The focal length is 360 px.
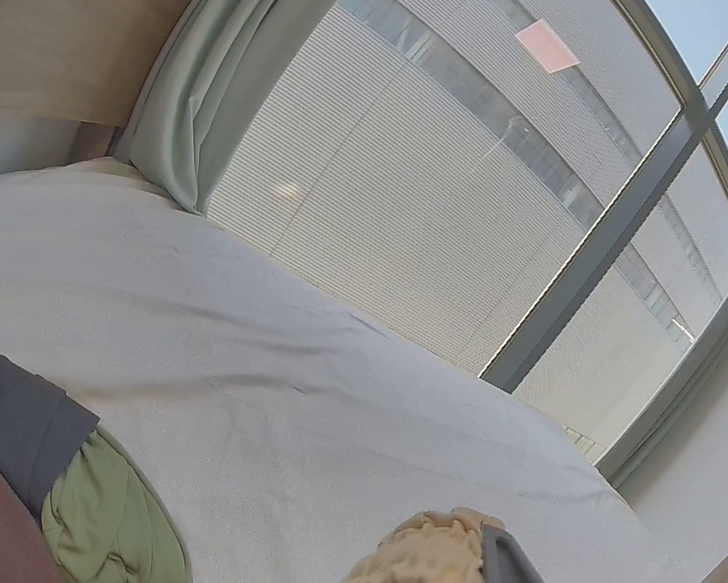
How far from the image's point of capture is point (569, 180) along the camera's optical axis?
4.232 ft

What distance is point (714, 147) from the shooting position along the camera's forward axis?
1230 mm

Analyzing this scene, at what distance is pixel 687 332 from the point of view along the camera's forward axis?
1.525 m

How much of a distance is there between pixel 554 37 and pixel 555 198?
640mm

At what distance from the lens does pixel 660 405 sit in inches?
56.81

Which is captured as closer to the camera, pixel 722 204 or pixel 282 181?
pixel 282 181

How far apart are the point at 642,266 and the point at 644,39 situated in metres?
1.059

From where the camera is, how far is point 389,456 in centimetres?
52.8

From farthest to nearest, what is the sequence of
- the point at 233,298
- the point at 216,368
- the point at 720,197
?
1. the point at 720,197
2. the point at 233,298
3. the point at 216,368

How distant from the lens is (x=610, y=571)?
1.540ft

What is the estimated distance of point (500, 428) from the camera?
928mm

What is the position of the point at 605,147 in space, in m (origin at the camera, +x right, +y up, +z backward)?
(0.971, 0.649, -1.260)

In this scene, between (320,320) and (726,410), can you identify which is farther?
(726,410)

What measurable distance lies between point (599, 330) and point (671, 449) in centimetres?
91.7

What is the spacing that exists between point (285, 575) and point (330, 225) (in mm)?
1076

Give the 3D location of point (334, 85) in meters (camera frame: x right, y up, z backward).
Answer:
(-0.116, 0.647, -1.100)

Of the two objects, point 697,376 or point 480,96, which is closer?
point 480,96

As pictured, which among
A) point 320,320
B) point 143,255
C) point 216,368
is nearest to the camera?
point 216,368

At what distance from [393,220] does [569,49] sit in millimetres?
973

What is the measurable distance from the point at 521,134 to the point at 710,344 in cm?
154.0

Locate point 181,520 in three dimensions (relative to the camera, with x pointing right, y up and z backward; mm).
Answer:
(-167, -185, -267)

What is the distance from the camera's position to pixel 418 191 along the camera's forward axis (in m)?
1.244

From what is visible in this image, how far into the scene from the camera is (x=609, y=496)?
0.907 metres
